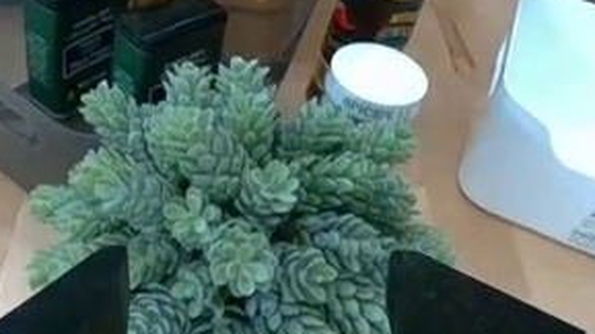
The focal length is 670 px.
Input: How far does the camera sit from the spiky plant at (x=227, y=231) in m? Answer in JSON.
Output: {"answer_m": 0.204}
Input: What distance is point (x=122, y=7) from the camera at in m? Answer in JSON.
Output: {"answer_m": 0.382}
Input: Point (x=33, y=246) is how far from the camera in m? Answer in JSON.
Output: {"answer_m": 0.330}
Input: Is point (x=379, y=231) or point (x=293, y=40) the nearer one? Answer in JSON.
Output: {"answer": "point (x=379, y=231)"}
